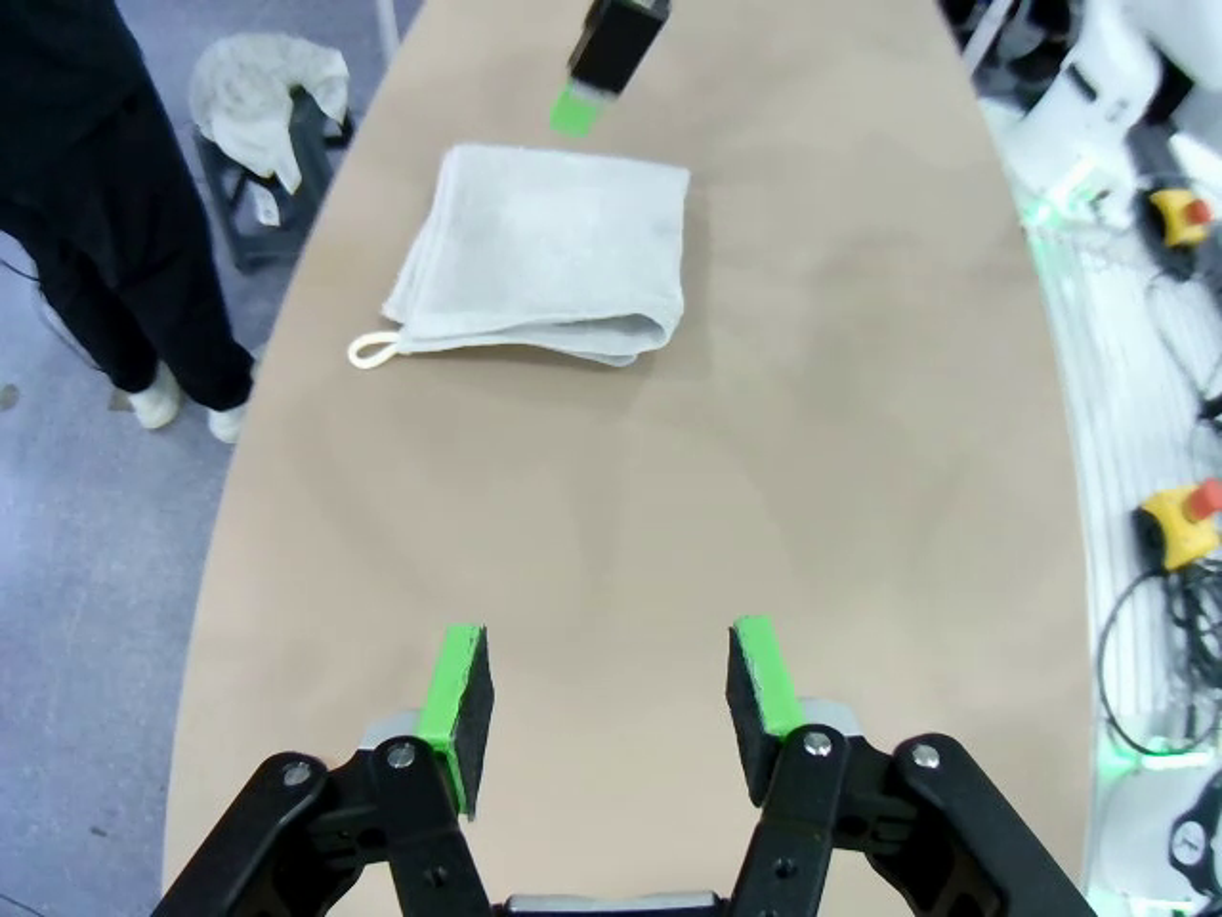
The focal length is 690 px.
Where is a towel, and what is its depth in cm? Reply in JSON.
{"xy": [548, 249], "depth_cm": 47.6}
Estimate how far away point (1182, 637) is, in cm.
54.8
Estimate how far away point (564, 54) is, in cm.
56.4
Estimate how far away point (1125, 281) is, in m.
0.715
